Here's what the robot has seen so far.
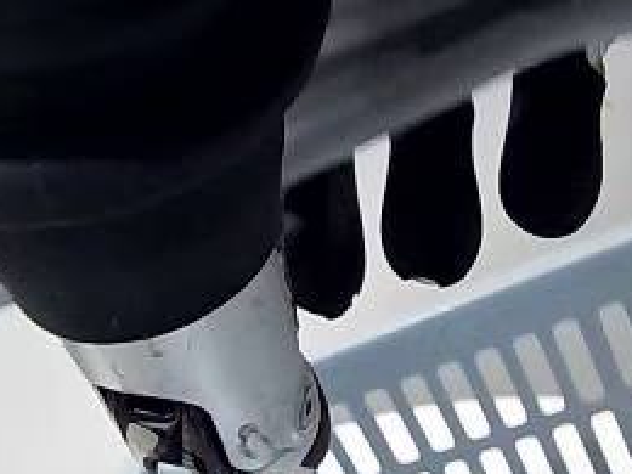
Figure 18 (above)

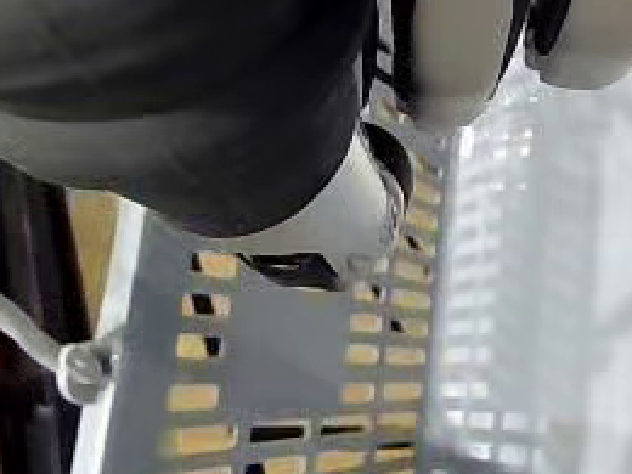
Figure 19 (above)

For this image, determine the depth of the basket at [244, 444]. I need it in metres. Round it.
Close to 0.26m.

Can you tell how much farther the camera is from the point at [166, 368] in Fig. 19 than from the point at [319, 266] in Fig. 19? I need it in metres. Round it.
It's 0.13m deeper.

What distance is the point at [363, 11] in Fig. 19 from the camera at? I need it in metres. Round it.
Estimated at 0.07m.

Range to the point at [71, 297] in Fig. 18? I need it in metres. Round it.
About 0.09m.

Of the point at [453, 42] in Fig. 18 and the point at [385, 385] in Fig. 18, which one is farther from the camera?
Looks like the point at [385, 385] in Fig. 18.

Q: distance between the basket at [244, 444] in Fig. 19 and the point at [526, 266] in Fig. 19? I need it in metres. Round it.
approx 0.16m

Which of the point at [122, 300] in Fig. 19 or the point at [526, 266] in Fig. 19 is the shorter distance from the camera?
The point at [122, 300] in Fig. 19 is closest.

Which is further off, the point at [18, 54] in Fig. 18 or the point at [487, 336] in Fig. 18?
The point at [487, 336] in Fig. 18 is further away.

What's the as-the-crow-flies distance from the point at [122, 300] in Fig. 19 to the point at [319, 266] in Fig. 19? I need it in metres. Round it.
About 0.14m.

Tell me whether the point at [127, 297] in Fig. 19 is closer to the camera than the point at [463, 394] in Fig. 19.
yes

